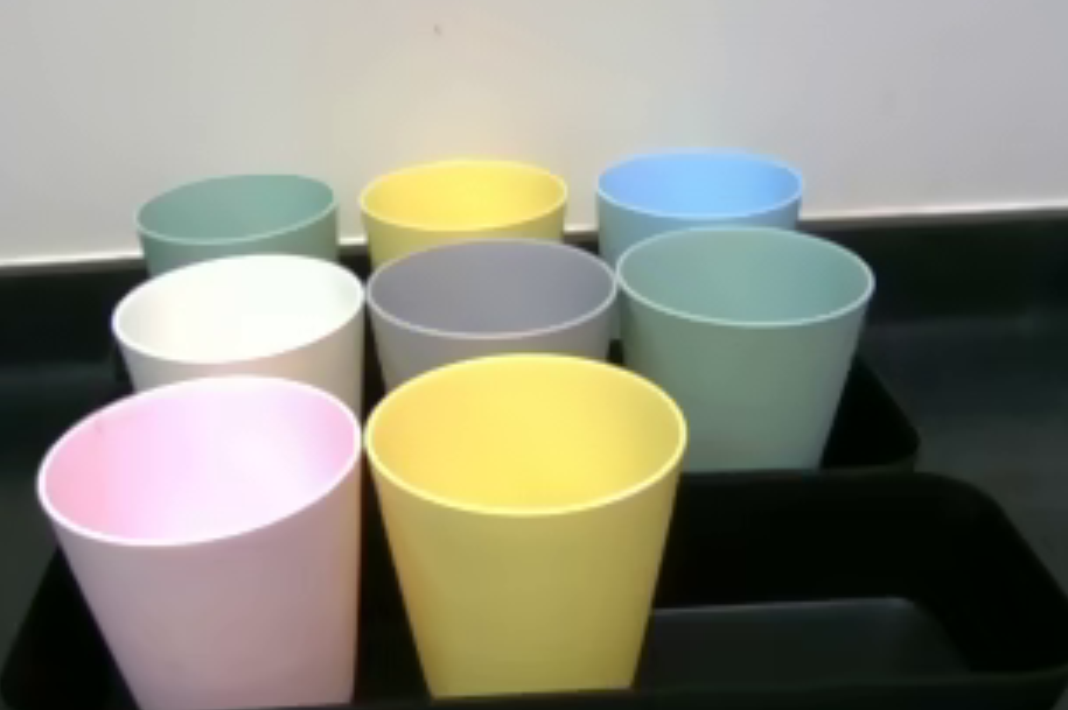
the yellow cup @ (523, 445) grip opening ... 6.5 cm
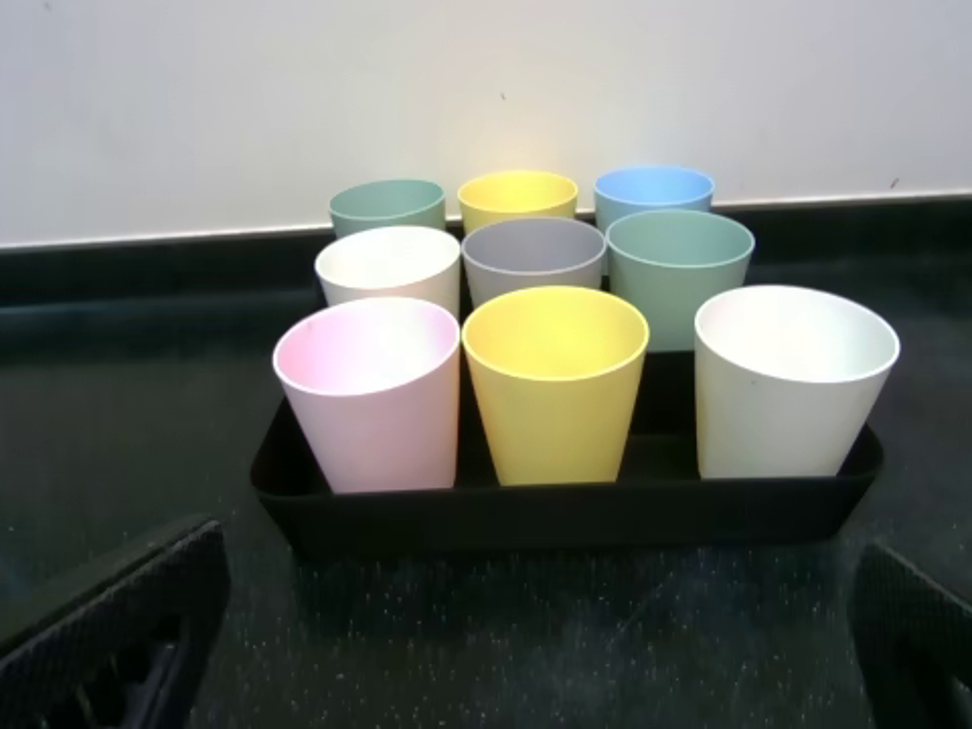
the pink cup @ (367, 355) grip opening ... 6.9 cm
